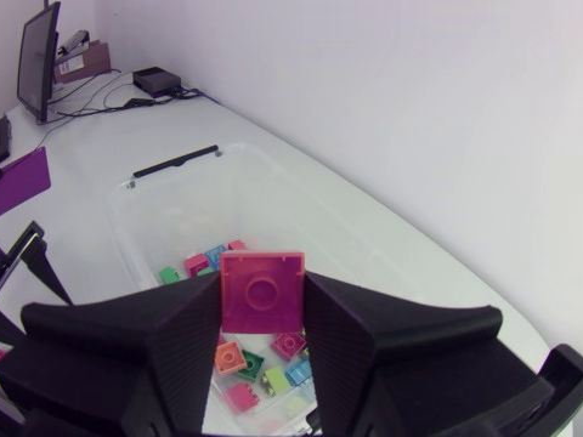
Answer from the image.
What's the as-the-crow-flies distance from pixel [313, 35] to pixel [401, 138]?
Options: 627 millimetres | 3032 millimetres | 1378 millimetres | 285 millimetres
285 millimetres
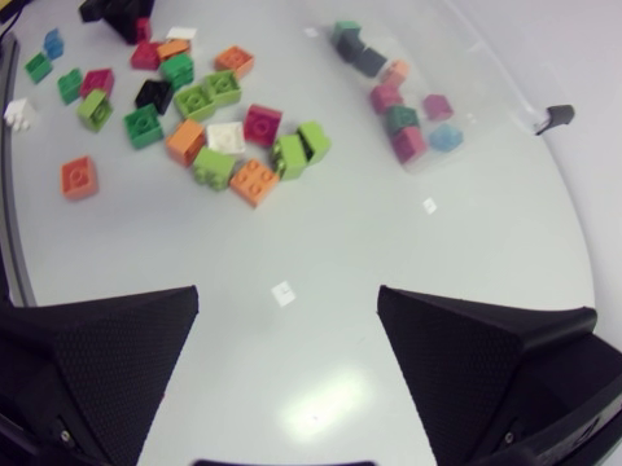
What's the as-the-crow-flies distance from pixel [331, 135] to pixel [351, 405]?
Options: 1594 millimetres | 891 millimetres | 279 millimetres | 498 millimetres
279 millimetres
